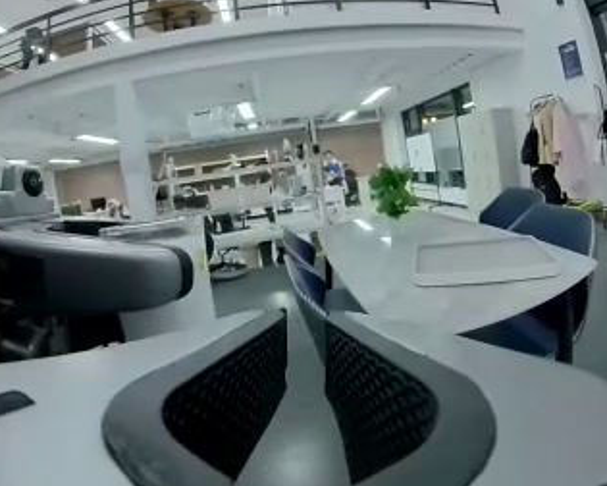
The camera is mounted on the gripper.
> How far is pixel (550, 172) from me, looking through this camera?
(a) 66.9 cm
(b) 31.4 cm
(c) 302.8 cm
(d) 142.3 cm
c
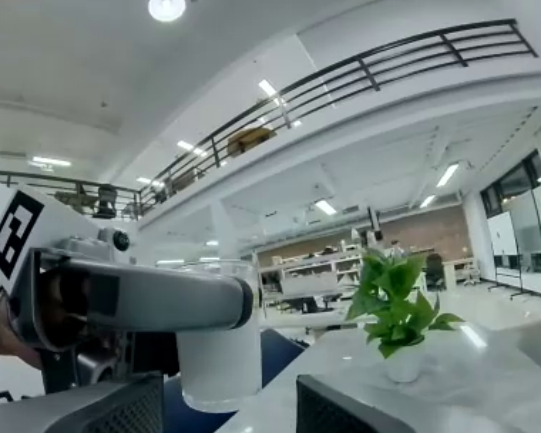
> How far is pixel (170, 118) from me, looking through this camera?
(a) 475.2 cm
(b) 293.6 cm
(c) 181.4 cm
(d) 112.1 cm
a
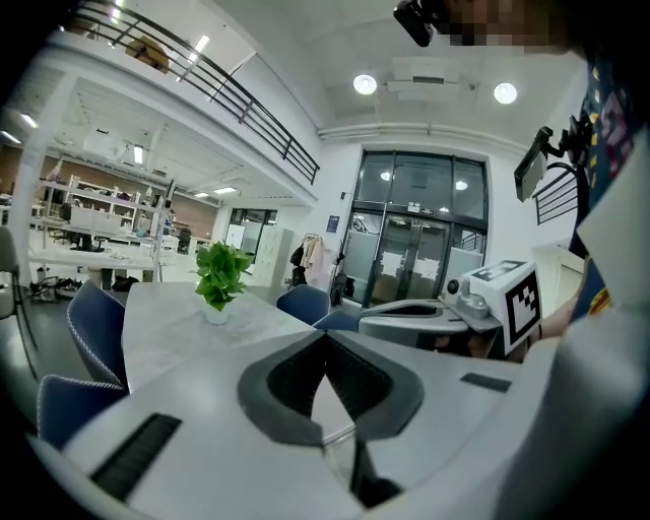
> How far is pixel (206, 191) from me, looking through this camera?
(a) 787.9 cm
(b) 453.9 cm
b
